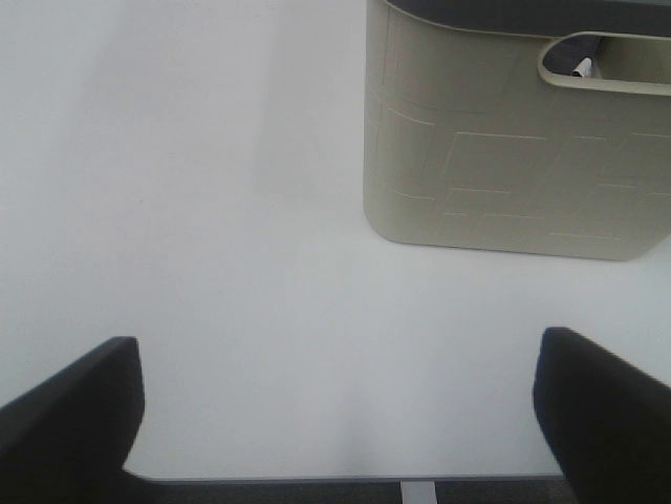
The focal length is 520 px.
[INFO] the beige basket at (513, 158) left or right of hand: right
[INFO] the beige basket at (513, 158) distance from lens: 28 centimetres
